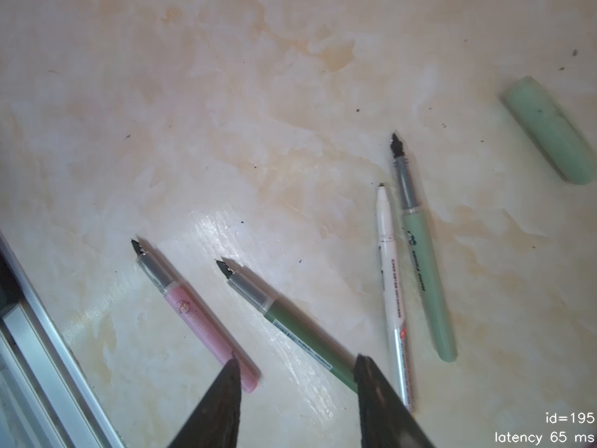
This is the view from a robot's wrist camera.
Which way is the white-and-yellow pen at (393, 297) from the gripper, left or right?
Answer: Looks like right.
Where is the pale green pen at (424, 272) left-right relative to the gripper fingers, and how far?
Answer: 72 mm right, more or less.
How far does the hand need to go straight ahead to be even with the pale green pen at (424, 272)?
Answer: It's 59 mm.
